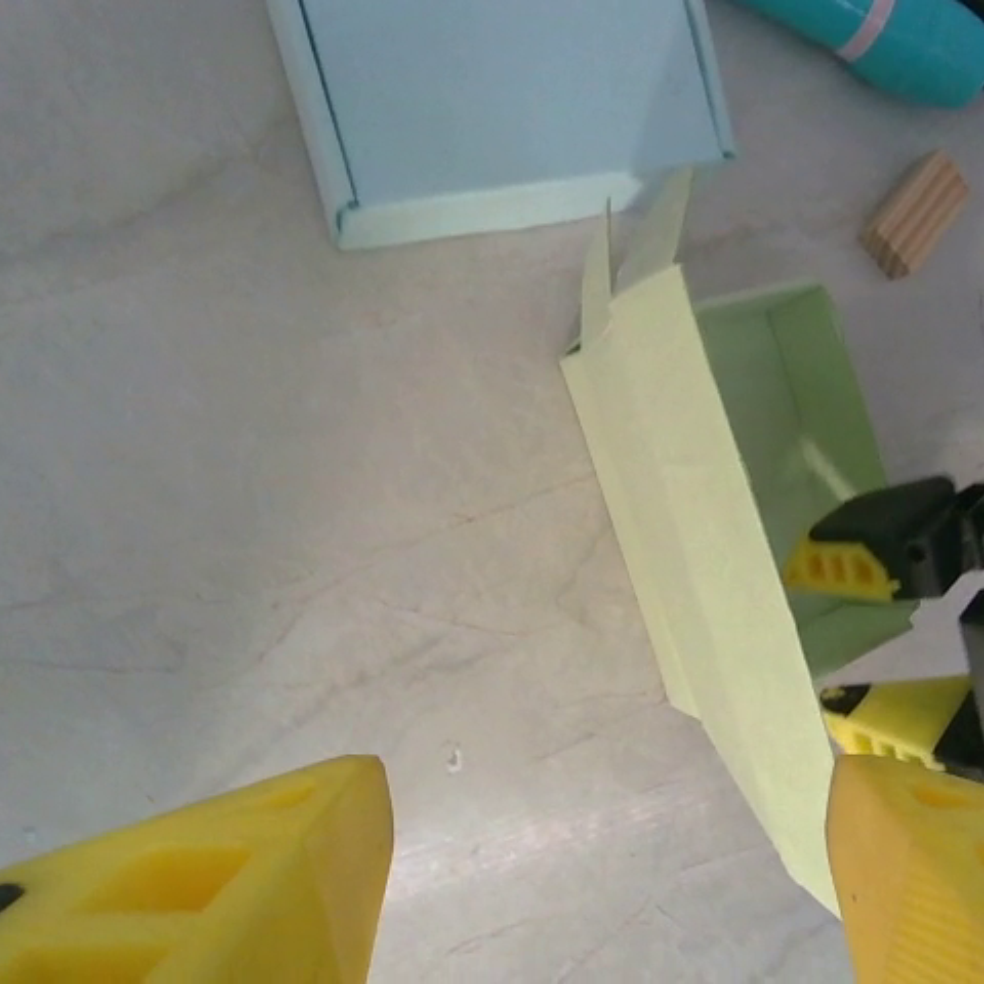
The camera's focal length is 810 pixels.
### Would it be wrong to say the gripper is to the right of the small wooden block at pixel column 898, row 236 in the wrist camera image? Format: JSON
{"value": "yes"}

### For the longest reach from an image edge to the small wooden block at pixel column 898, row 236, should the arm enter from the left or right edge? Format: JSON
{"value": "left"}

